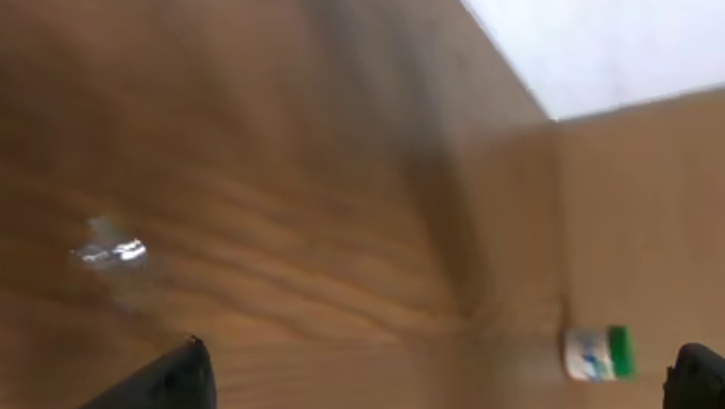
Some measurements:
Which is farther out, the point at (591, 16) or the point at (82, 250)?
a. the point at (591, 16)
b. the point at (82, 250)
-> a
Compare the point at (14, 296) with the point at (667, 233): which one is closer to the camera?
a. the point at (14, 296)
b. the point at (667, 233)
-> a
How far does the camera sit from the point at (707, 190)?
a. 74.0 centimetres
b. 114.7 centimetres
-> a
From the camera's point of view, is the point at (436, 40) or the point at (576, 48) farther away?
a. the point at (576, 48)
b. the point at (436, 40)
-> a
In the actual world, the point at (436, 40) is how far from the point at (576, 48)?
a. 10.5 centimetres
b. 21.8 centimetres
-> b
Find the distance between the point at (14, 296) and the point at (82, 250).
a. 9.0 centimetres
b. 4.9 centimetres
c. 2.7 centimetres
d. 16.2 centimetres
-> c
